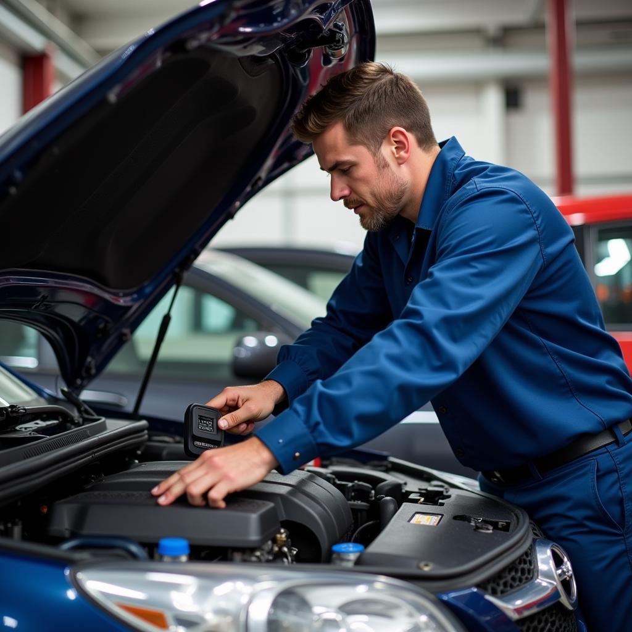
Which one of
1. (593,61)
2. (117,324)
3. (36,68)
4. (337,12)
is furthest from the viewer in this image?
(593,61)

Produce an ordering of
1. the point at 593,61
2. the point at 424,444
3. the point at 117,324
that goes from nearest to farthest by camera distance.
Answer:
the point at 117,324, the point at 424,444, the point at 593,61

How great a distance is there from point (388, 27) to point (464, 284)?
11.4 meters

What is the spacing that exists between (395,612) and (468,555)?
0.24m

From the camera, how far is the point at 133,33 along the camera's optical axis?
1270cm

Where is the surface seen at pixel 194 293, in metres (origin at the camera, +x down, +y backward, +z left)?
(-0.11, -3.92, 0.59)

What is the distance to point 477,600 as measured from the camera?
4.31ft

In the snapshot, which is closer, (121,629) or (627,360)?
(121,629)

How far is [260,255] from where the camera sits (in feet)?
14.8

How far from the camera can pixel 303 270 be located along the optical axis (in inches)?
176

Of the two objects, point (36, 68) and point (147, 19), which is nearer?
point (36, 68)

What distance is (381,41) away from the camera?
1319 cm

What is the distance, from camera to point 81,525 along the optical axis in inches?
58.7

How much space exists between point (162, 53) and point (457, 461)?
1893mm

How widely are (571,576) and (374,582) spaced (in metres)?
0.56

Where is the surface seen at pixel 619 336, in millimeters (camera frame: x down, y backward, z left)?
(84, -3395, -1276)

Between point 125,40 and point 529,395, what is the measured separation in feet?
41.7

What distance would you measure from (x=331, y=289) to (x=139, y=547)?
3.39 meters

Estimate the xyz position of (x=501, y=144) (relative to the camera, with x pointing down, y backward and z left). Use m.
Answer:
(-2.78, -13.12, -3.02)

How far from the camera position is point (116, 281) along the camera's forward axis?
2.27 meters

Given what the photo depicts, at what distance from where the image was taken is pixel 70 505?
1.53 metres

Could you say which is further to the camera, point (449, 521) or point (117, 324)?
point (117, 324)

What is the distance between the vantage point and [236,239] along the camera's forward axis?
45.8 ft
